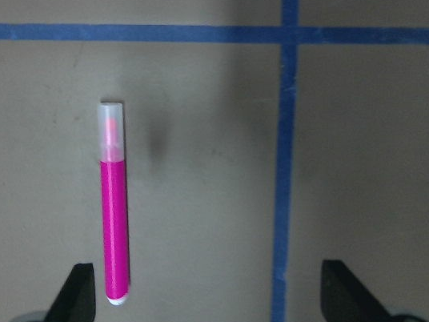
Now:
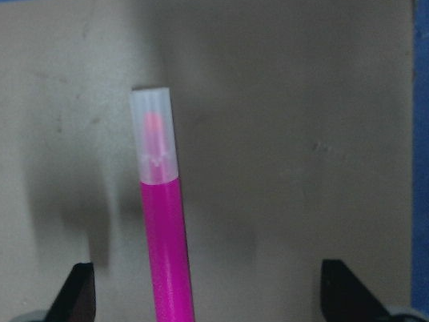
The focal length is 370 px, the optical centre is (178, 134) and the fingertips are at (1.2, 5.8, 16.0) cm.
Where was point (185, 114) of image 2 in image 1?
[134, 121]
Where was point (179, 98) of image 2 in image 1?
[131, 111]
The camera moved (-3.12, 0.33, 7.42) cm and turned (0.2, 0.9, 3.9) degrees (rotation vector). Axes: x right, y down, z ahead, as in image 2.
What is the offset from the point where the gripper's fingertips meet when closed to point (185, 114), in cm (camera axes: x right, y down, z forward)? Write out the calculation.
In image 1: (134, 121)
Lens distortion: small
Corrected for the turn = (134, 121) rotated by (-0.2, -0.9, -3.9) degrees = (127, 125)
Disparity in x = 127 − 185 = -58 px
Pixels from centre = 127 − 178 = -51 px
Depth = (focal length × move right − pixels from centre × move ahead) / disparity = (370 × (-3.12) − (-51) × 7.42) / (-58) = (-1154.4 − (-378.42)) / (-58) = -775.98 / (-58) = 13.4 cm
Right of the camera = (x − centre x) × depth / focal length = (185 − 178) × 13.4 / 370 = 0.3 cm
Down from the camera = (y − centre y) × depth / focal length = (114 − 134) × 13.4 / 370 = -0.7 cm
Offset = (right, down, depth) − fingertips = (0.3, -0.7, 13.4) − (1.2, 5.8, 16.0) = (-0.9, -6.5, -2.6) cm
Between the fingers? no
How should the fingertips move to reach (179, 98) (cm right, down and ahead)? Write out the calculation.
In image 1: (131, 111)
Lens distortion: small
Corrected for the turn = (131, 111) rotated by (-0.2, -0.9, -3.9) degrees = (124, 116)
Disparity in x = 124 − 179 = -55 px
Pixels from centre = 124 − 178 = -54 px
Depth = (focal length × move right − pixels from centre × move ahead) / disparity = (370 × (-3.12) − (-54) × 7.42) / (-55) = (-1154.4 − (-400.68)) / (-55) = -753.72 / (-55) = 13.7 cm
Right of the camera = (x − centre x) × depth / focal length = (179 − 178) × 13.7 / 370 = 0.0 cm
Down from the camera = (y − centre y) × depth / focal length = (98 − 134) × 13.7 / 370 = -1.3 cm
Offset = (right, down, depth) − fingertips = (0.0, -1.3, 13.7) − (1.2, 5.8, 16.0) = (-1.2, -7.1, -2.3) cm
Between the fingers? no
